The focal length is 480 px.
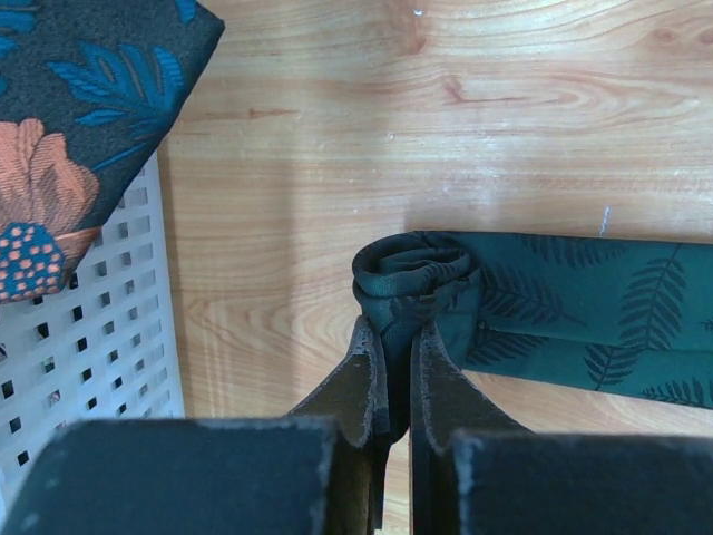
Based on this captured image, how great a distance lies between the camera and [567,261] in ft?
0.47

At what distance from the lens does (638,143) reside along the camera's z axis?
5.25 inches

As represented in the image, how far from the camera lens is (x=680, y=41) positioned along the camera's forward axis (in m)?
0.12

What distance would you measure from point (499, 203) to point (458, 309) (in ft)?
0.13

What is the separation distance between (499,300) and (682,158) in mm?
68

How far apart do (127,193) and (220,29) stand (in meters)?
0.11

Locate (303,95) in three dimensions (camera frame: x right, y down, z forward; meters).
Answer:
(-0.018, -0.061, 0.174)

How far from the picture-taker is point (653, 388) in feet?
0.47

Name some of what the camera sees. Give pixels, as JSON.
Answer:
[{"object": "green fern tie", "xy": [648, 318]}]

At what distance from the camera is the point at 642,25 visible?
12.6 cm

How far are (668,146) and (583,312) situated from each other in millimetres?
55

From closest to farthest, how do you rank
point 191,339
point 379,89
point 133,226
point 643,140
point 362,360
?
point 362,360 < point 643,140 < point 379,89 < point 133,226 < point 191,339

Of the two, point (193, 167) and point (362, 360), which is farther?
point (193, 167)

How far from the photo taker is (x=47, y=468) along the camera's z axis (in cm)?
3.6

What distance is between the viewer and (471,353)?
0.16 metres

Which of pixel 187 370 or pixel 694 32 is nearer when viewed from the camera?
pixel 694 32

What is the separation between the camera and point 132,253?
182mm

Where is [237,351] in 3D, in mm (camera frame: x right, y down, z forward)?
(-51, 37, 216)
